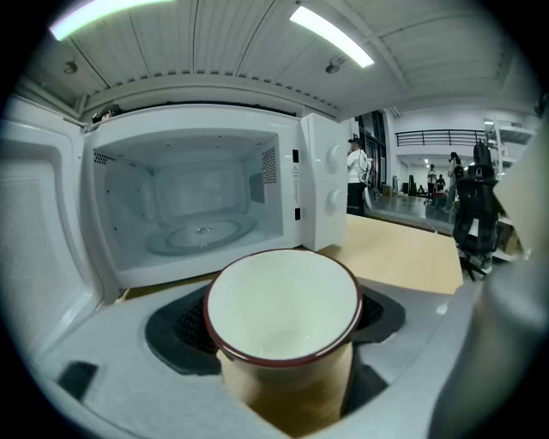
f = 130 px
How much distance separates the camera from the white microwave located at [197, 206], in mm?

379 millimeters

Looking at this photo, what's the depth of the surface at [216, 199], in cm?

40.2 centimeters

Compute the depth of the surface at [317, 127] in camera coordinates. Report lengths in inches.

7.4 inches

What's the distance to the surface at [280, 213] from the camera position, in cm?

22.9 centimeters

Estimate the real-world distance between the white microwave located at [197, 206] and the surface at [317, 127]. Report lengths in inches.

15.4 inches

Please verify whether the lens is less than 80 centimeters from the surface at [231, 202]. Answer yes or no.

Yes

